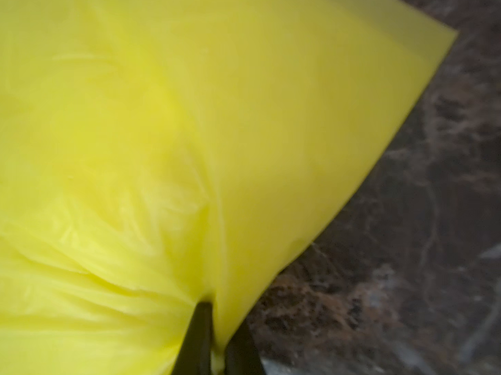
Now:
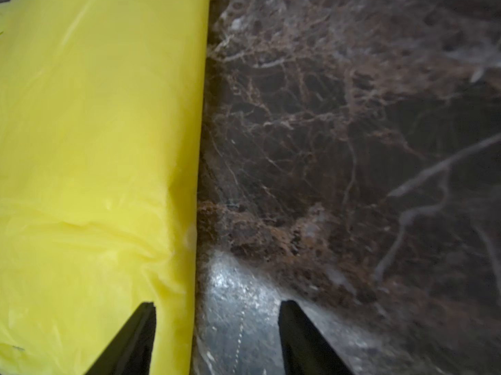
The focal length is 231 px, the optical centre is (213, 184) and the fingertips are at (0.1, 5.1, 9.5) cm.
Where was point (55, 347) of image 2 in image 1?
out of view
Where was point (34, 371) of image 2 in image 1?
out of view
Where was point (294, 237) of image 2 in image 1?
[353, 308]
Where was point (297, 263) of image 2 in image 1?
[357, 340]
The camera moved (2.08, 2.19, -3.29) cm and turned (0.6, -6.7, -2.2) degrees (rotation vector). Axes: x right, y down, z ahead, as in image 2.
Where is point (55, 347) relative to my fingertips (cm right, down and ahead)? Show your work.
Same point in image 1: out of view, so can't triangulate
Depth ~ 16.1 cm
Right of the camera ~ -11.0 cm
Down from the camera ~ 10.6 cm
From the fingertips = (right, down, depth) - fingertips = (-11.0, 10.6, 16.1) - (0.1, 5.1, 9.5) = (-11.1, 5.5, 6.6) cm
Between the fingers? no
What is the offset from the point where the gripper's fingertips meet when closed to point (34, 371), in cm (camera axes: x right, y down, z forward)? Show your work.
Same point in image 1: out of view, so can't triangulate
Depth ~ 17.4 cm
Right of the camera ~ -13.6 cm
Down from the camera ~ 13.2 cm
From the fingertips = (right, down, depth) - fingertips = (-13.6, 13.2, 17.4) - (0.1, 5.1, 9.5) = (-13.7, 8.1, 7.9) cm
Between the fingers? no
